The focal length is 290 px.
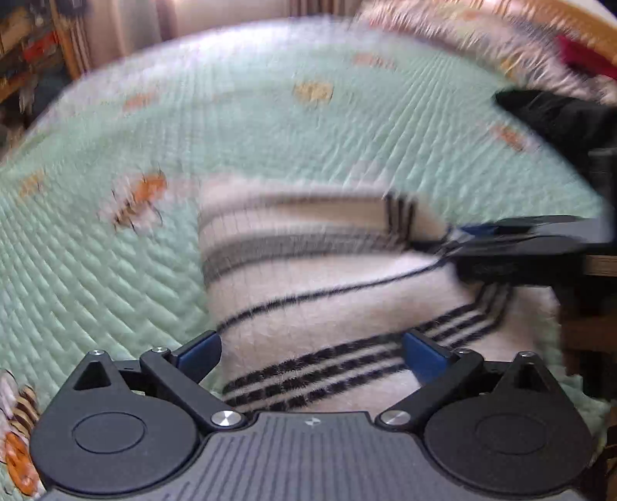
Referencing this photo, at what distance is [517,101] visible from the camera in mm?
439

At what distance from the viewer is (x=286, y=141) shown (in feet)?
1.113

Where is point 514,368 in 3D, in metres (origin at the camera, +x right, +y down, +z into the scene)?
(0.066, 0.033, 0.074)

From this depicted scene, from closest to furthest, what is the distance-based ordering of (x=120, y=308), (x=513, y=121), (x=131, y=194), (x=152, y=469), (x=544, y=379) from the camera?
(x=152, y=469) < (x=544, y=379) < (x=120, y=308) < (x=131, y=194) < (x=513, y=121)

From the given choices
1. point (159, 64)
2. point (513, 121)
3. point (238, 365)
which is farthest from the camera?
point (159, 64)

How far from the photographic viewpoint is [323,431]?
57 mm

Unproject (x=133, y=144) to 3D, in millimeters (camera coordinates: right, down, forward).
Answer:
(-271, -185, 346)

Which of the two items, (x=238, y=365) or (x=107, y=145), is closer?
(x=238, y=365)

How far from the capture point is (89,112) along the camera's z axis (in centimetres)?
46.1

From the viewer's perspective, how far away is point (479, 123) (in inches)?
16.97

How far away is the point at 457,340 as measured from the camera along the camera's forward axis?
0.469ft

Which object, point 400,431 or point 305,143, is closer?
point 400,431

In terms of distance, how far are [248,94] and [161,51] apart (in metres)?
0.837

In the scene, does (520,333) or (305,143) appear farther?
(305,143)

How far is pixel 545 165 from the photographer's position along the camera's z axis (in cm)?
37.6

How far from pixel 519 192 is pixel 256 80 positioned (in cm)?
50.6

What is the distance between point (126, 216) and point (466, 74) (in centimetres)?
94.8

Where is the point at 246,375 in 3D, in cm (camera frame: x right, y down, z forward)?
(-3.2, 5.2, 13.2)

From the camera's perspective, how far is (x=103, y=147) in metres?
0.350

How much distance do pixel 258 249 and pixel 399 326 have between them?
0.098 metres

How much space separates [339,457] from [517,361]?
72mm

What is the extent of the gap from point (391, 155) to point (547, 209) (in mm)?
240

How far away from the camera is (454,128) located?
0.400 meters
